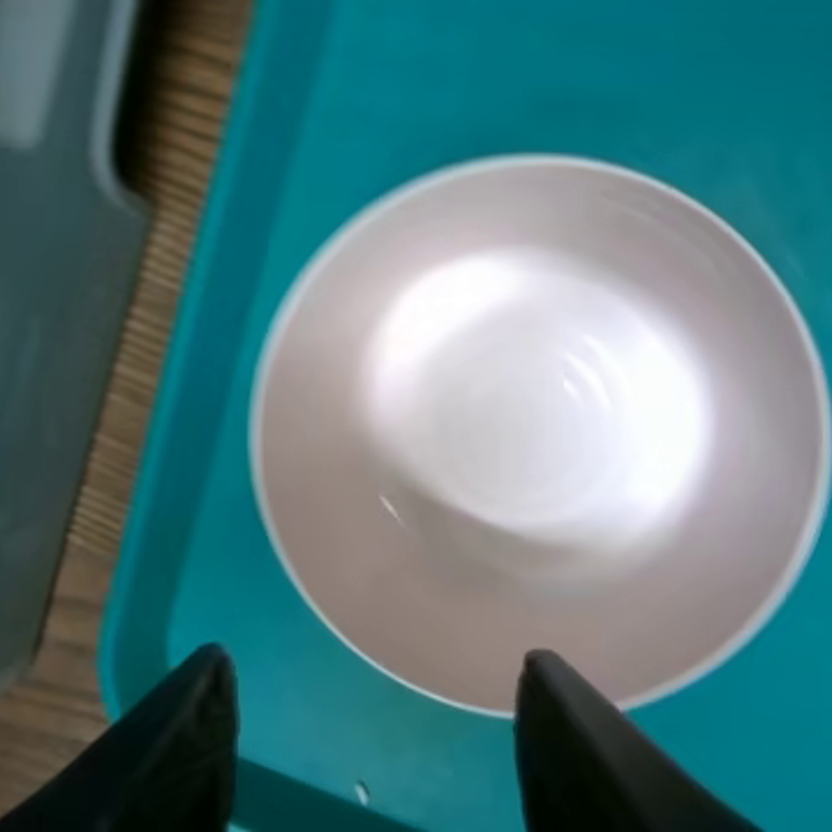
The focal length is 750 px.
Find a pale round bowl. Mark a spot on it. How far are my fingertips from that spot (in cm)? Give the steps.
Where the fingertips would meet: at (370, 688), depth ≈ 9.5 cm
Pale round bowl: at (541, 405), depth ≈ 20.6 cm
Forward = object depth - fingertip depth = 20.6 - 9.5 = 11.1 cm
Right of the fingertips ≈ 4.7 cm
Down from the fingertips ≈ -3.7 cm
Straight-line distance = √(forward² + right² + down²) = √(11.1² + 4.7² + (-3.7)²) = 12.6 cm
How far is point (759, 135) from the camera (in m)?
0.194
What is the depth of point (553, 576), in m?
0.202
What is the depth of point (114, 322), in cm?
22.5
